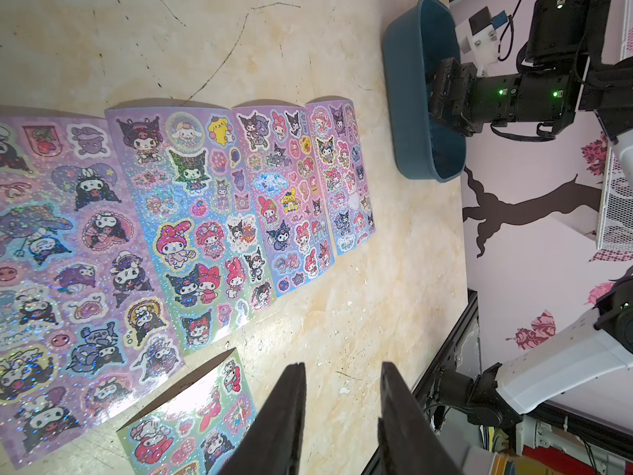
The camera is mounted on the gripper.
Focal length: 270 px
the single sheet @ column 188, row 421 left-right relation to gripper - left
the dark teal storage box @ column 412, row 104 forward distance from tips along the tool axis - 13.5in
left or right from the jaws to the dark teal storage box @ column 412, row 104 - right
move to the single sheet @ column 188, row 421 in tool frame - left by 4.5in; down by 5.0in; forward by 2.2in
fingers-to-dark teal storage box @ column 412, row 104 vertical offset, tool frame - up by 2.6in
